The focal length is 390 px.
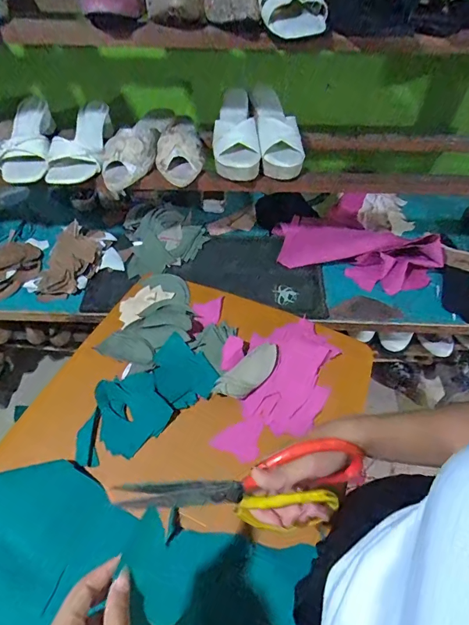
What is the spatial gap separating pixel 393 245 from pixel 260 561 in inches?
28.06

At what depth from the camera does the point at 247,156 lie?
0.715m

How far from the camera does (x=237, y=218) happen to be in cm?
109.8

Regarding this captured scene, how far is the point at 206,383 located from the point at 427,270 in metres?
0.620

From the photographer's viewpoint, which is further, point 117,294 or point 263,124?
point 117,294

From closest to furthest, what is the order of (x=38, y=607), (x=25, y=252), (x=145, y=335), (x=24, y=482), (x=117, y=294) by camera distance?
(x=38, y=607) → (x=24, y=482) → (x=145, y=335) → (x=117, y=294) → (x=25, y=252)

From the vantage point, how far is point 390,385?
1.501m

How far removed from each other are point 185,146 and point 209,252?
0.308m

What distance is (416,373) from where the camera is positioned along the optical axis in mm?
1468

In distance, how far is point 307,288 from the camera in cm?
90.7

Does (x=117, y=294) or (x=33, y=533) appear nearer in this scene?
(x=33, y=533)

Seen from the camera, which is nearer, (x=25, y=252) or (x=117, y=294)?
(x=117, y=294)

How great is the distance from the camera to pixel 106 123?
0.820 m

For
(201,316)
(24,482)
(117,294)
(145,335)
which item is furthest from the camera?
(117,294)

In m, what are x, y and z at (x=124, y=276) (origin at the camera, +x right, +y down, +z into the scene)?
(-0.263, -0.087, 0.936)

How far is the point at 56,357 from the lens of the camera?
1.620m

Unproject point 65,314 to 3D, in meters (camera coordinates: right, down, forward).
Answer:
(-0.395, 0.005, 0.912)

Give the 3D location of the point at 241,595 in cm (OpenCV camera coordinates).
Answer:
(0.8, 33.2, 45.8)

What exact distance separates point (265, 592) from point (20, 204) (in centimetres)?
107.3

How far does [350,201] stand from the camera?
1038 millimetres

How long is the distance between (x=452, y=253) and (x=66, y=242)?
0.928 meters

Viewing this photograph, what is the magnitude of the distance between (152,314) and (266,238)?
45.1cm

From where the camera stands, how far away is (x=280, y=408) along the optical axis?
0.608 metres
